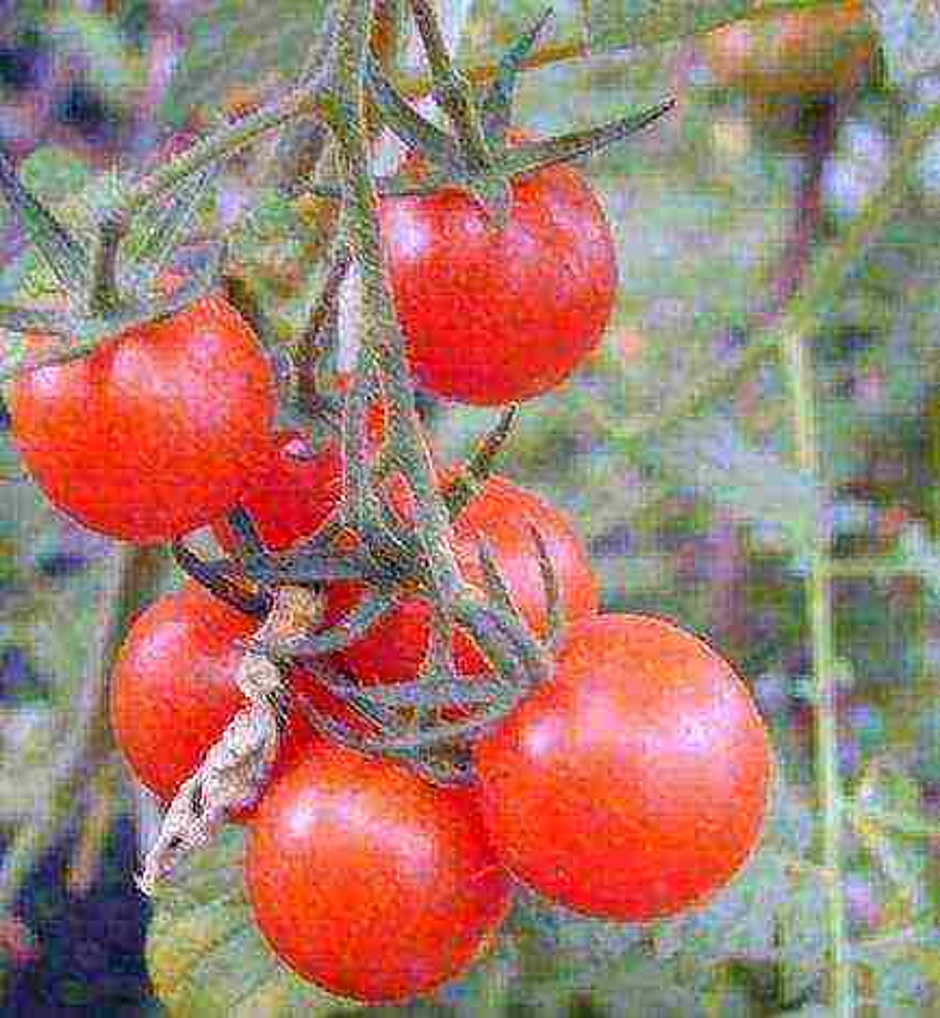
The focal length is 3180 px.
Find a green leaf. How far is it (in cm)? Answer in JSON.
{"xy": [222, 947], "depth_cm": 39.3}
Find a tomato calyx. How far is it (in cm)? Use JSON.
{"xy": [480, 133], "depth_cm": 30.1}
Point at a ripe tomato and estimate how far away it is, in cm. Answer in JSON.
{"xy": [628, 773], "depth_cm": 29.2}
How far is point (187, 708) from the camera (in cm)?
31.5
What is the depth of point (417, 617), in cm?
30.8
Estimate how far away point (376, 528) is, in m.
0.295
